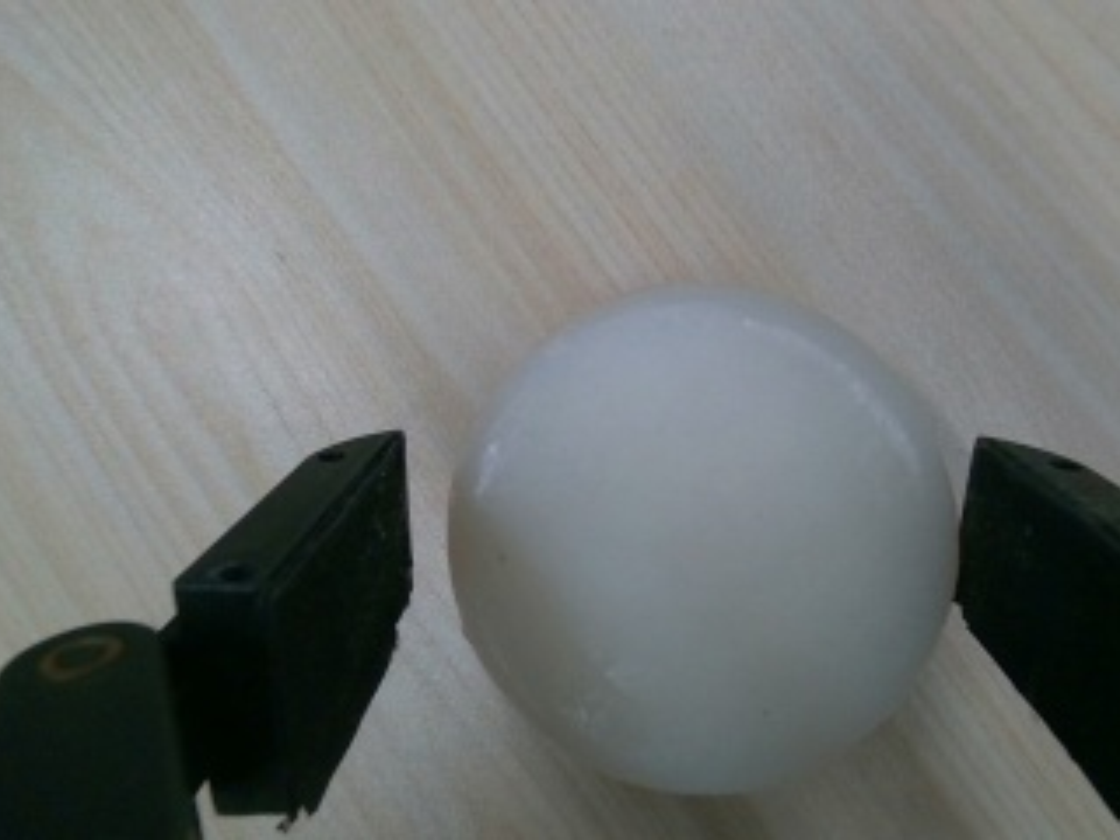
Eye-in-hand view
[request] How far should the jaws open to grab the white round soap bar?
[a] 62 mm [b] 524 mm [c] 126 mm [d] 257 mm
[reply] [a]
